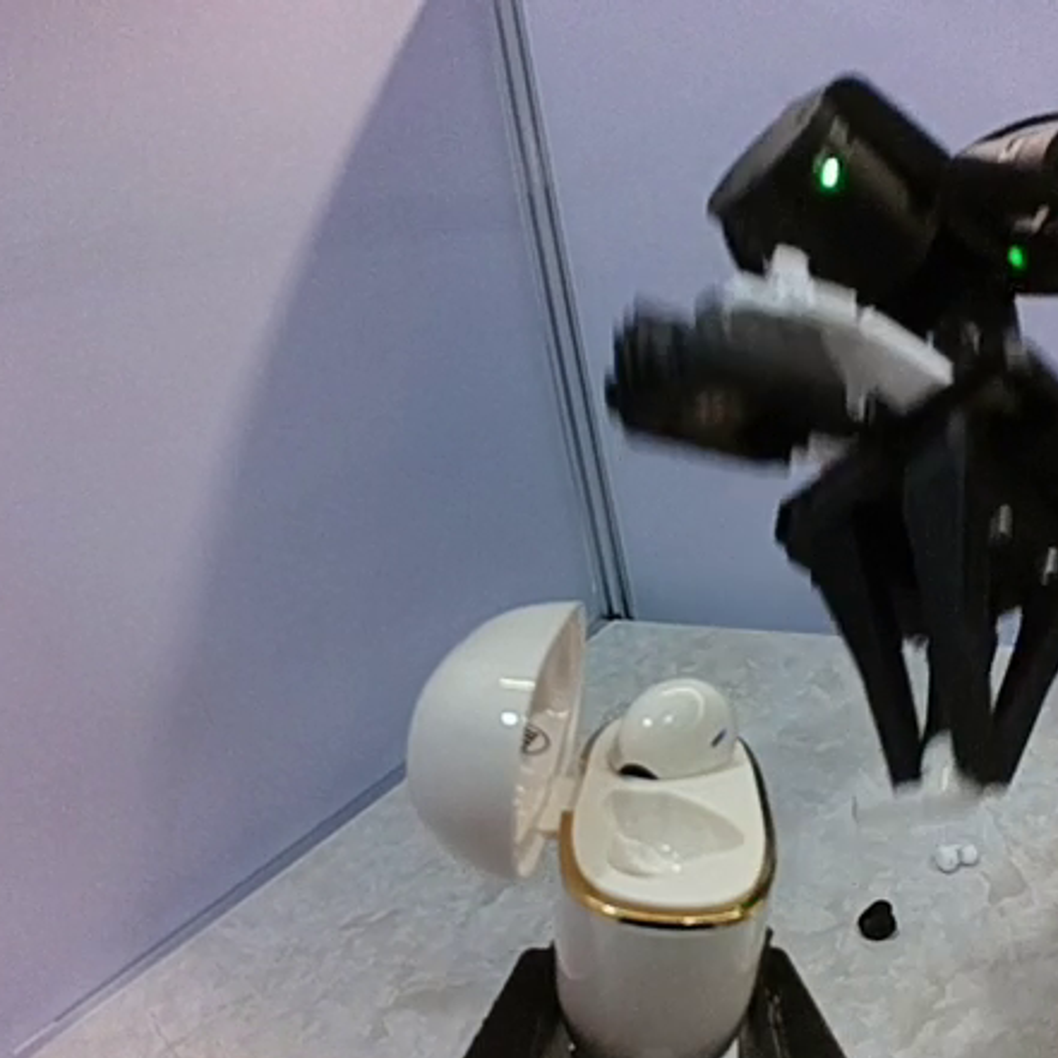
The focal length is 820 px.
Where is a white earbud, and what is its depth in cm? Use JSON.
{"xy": [682, 725], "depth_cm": 9.5}
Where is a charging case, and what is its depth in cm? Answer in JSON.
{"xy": [665, 862], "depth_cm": 7.6}
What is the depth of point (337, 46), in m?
0.63
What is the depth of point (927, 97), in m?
0.65
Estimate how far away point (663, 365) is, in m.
0.17
